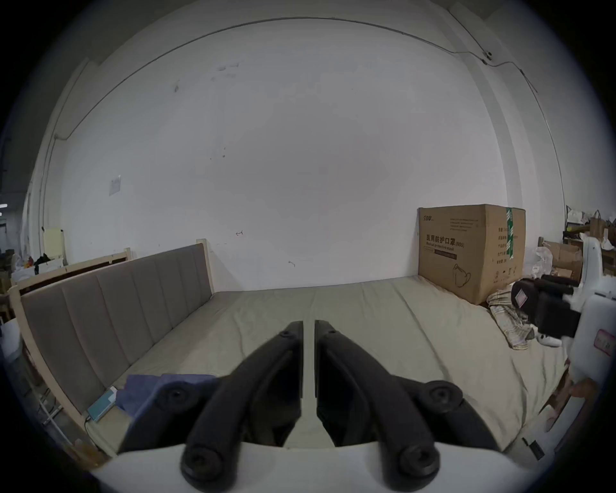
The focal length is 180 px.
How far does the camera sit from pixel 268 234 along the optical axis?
3.759ft

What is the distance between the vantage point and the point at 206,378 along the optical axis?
0.398 metres

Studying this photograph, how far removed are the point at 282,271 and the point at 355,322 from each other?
61.9 centimetres

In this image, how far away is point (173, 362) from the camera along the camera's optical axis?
43.7cm

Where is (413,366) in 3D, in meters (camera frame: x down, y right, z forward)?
(0.347, 0.305, 0.399)

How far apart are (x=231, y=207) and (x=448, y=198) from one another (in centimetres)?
159.0

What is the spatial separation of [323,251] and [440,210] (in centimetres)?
79.6

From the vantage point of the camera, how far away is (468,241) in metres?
0.697

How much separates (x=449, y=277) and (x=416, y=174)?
0.752 meters

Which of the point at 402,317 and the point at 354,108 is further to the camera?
the point at 354,108

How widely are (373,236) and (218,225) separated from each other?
1041mm

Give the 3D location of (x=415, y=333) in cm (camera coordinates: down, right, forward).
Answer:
(32.1, 39.8, 55.4)

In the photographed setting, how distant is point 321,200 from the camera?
1.126 metres

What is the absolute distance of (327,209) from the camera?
1.135 metres

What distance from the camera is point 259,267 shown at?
3.852 feet

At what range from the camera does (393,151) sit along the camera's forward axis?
3.552 feet

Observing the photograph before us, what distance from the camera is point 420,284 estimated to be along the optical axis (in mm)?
1006

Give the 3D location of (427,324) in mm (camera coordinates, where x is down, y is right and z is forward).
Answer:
(309, 480, 593)

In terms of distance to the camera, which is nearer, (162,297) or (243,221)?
(162,297)

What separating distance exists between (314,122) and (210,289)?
4.398 feet
